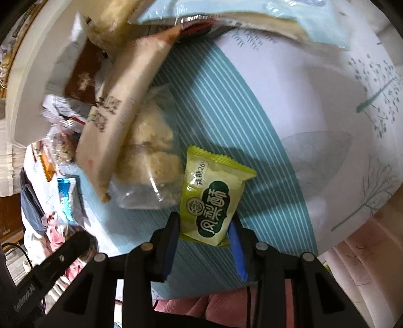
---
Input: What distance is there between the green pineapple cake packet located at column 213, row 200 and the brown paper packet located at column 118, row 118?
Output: 8.9 cm
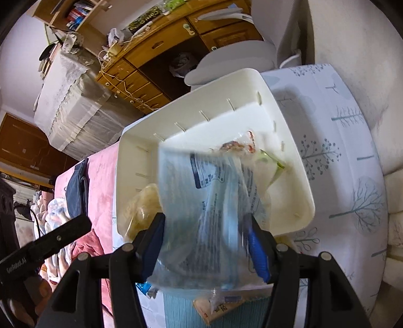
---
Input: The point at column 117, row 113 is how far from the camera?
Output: 126.5 cm
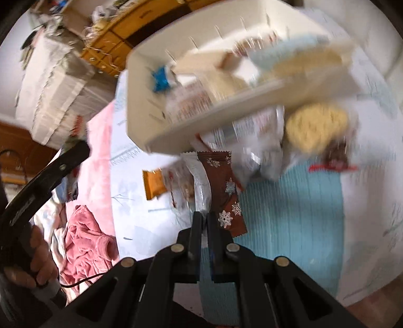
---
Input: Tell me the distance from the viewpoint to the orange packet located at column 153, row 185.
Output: 25.8 cm
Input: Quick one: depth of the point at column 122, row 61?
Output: 94.2 cm
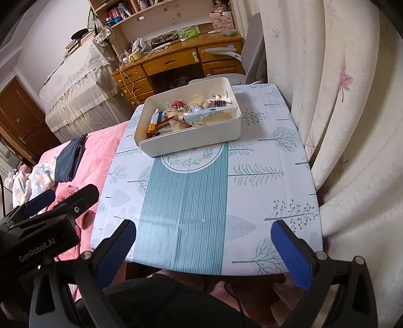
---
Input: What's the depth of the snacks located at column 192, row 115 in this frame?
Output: 38.4 cm
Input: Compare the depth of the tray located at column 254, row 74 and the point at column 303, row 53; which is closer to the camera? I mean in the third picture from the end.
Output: The tray located at column 254, row 74
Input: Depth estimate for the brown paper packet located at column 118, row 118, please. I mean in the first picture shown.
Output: 9.9 cm
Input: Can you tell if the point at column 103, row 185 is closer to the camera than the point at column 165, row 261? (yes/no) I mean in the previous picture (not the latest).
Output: No
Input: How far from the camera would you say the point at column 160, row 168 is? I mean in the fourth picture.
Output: 47.8 cm
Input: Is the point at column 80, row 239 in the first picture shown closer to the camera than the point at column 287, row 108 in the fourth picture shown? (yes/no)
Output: Yes
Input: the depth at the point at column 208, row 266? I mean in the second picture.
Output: 9.7 cm
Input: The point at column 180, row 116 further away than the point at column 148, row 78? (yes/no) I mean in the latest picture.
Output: No
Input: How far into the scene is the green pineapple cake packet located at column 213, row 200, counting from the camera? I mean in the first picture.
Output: 11.3 cm
